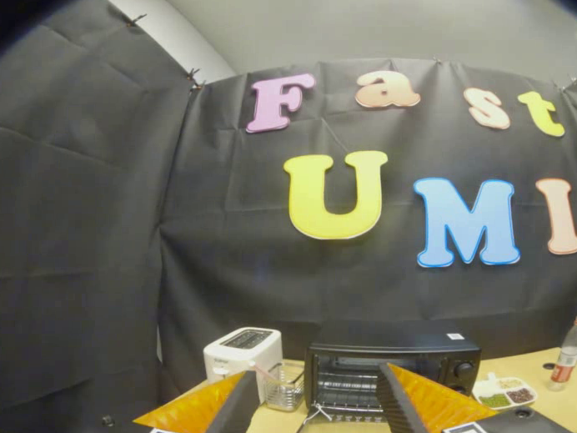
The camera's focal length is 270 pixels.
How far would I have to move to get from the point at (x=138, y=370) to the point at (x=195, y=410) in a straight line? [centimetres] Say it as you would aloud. ninety-five centimetres
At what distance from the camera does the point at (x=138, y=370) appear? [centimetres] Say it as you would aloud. seventy centimetres
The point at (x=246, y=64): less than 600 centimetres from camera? yes
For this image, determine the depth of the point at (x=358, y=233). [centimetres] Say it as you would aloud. eighty centimetres
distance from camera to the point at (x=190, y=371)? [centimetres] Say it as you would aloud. eighty-nine centimetres
